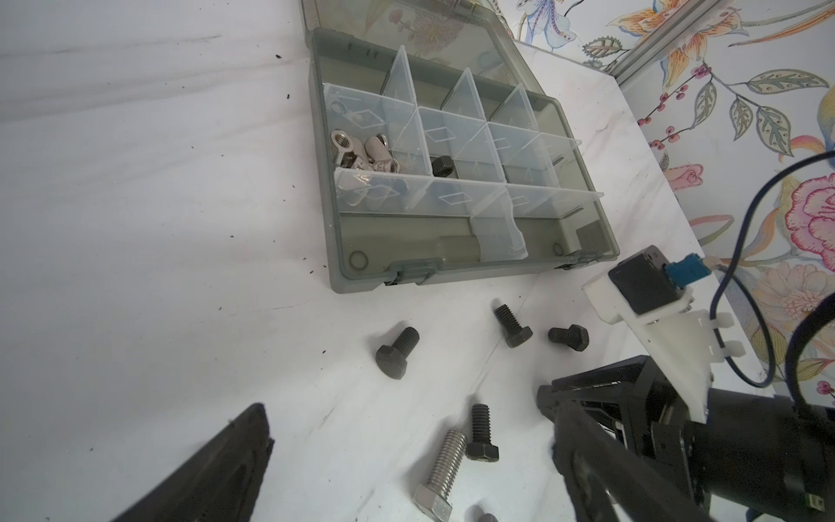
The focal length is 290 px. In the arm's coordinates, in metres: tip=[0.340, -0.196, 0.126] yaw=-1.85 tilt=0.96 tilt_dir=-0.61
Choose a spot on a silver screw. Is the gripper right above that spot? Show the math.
Silver screw: at (433, 492)
Spot straight below the gripper: (335, 408)
Offset right in the image ≈ 0.061 m
Offset up in the image ≈ -0.045 m
Image right, in the arm's axes = (cos(yaw), sin(yaw)) = (cos(-1.85), sin(-1.85)) = (-0.276, -0.961)
Image up, in the arm's axes = (-sin(yaw), cos(yaw)) = (0.961, -0.276)
Move = offset right · image right + offset up · image up = 0.061 · (-0.276, -0.961) + (-0.045) · (0.961, -0.276) = (-0.060, -0.046) m
New position = tip + move = (0.340, -0.196) + (-0.060, -0.046) = (0.280, -0.242) m
Distance to move = √((-0.060)² + (-0.046)²) = 0.076 m
Lined up (within 0.02 m)? 0.076 ≥ 0.02, so no
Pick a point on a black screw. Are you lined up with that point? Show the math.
Black screw: at (517, 334)
Spot straight below the gripper: (335, 408)
Offset right in the image ≈ 0.147 m
Offset up in the image ≈ 0.050 m
Image right, in the arm's axes = (cos(yaw), sin(yaw)) = (cos(-1.85), sin(-1.85)) = (-0.276, -0.961)
Image up, in the arm's axes = (-sin(yaw), cos(yaw)) = (0.961, -0.276)
Move = offset right · image right + offset up · image up = 0.147 · (-0.276, -0.961) + 0.050 · (0.961, -0.276) = (0.007, -0.155) m
New position = tip + move = (0.340, -0.196) + (0.007, -0.155) = (0.347, -0.351) m
Distance to move = √(0.007² + (-0.155)²) = 0.155 m
Lined up (within 0.02 m)? 0.155 ≥ 0.02, so no
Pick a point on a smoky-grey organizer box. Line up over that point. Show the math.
Smoky-grey organizer box: at (509, 218)
Spot straight below the gripper: (335, 408)
Offset right in the image ≈ 0.121 m
Offset up in the image ≈ 0.133 m
Image right, in the arm's axes = (cos(yaw), sin(yaw)) = (cos(-1.85), sin(-1.85)) = (-0.276, -0.961)
Image up, in the arm's axes = (-sin(yaw), cos(yaw)) = (0.961, -0.276)
Move = offset right · image right + offset up · image up = 0.121 · (-0.276, -0.961) + 0.133 · (0.961, -0.276) = (0.094, -0.153) m
New position = tip + move = (0.340, -0.196) + (0.094, -0.153) = (0.434, -0.349) m
Distance to move = √(0.094² + (-0.153)²) = 0.180 m
Lined up before moving (within 0.02 m)? 0.180 ≥ 0.02, so no
